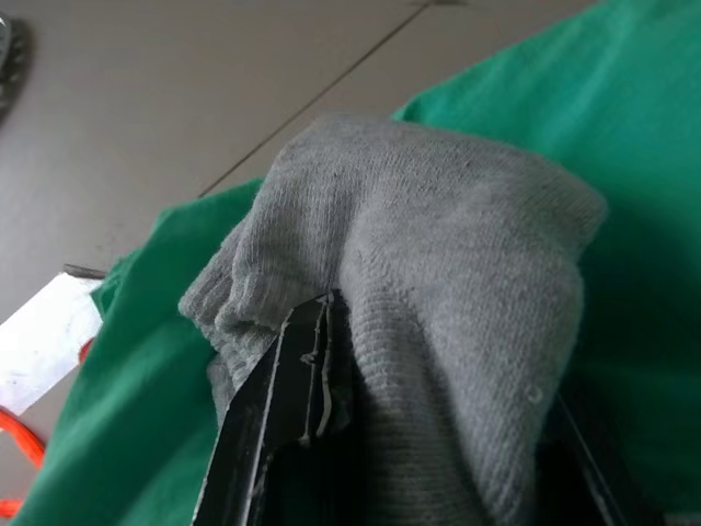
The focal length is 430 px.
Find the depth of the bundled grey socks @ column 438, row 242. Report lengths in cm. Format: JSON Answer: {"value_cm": 7.0}
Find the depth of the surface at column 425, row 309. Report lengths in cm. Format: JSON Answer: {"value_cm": 6.7}
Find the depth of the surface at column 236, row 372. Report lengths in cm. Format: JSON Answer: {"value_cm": 10.7}
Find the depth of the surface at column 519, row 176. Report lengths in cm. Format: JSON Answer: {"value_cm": 7.4}
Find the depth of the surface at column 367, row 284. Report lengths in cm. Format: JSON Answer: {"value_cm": 7.6}
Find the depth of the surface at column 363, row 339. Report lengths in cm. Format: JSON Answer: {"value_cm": 6.8}
